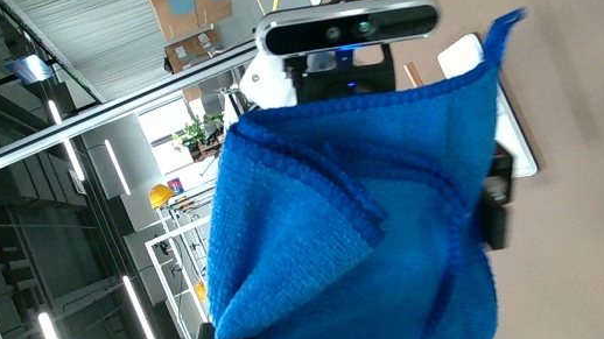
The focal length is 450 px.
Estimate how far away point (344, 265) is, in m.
0.135
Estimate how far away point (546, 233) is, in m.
0.741
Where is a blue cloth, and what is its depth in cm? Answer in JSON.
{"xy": [349, 262], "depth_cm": 13.5}
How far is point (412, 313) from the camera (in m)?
0.156
